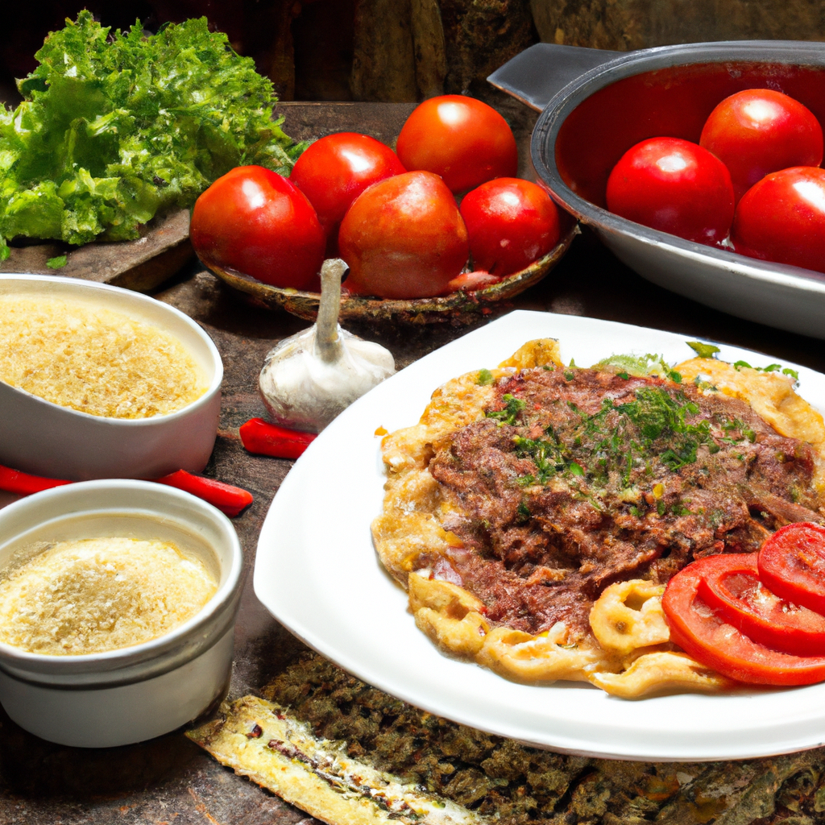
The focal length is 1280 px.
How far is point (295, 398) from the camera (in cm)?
62.9
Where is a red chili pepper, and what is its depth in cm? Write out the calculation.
Pixel: (209, 491)
Endpoints: (155, 478), (249, 504)
Size in pixels = √((249 − 155)² + (504 − 478)²) = 98 px
Actual size ≈ 4.6 cm
Depth = focal length × actual size ÷ size in pixels = 1280 × 4.6 ÷ 98 = 60.1 cm
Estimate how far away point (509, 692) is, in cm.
48.0
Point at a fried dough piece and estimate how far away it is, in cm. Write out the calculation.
Pixel: (660, 677)
Endpoints: (589, 680), (732, 681)
Size in pixels = √((732 − 589)² + (681 − 680)²) = 143 px
Actual size ≈ 5.4 cm
Depth = focal length × actual size ÷ size in pixels = 1280 × 5.4 ÷ 143 = 48.3 cm
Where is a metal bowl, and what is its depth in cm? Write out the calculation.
Pixel: (412, 306)
Endpoints: (221, 279), (560, 259)
Size in pixels = √((560 − 221)² + (279 − 259)²) = 340 px
Actual size ≈ 18.2 cm
Depth = focal length × actual size ÷ size in pixels = 1280 × 18.2 ÷ 340 = 68.5 cm
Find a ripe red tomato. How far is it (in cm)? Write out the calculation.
Pixel: (259, 229)
Endpoints: (199, 197), (322, 262)
Size in pixels = √((322 − 199)² + (262 − 197)²) = 139 px
Actual size ≈ 7.6 cm
Depth = focal length × actual size ÷ size in pixels = 1280 × 7.6 ÷ 139 = 70.0 cm
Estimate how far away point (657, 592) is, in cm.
50.7
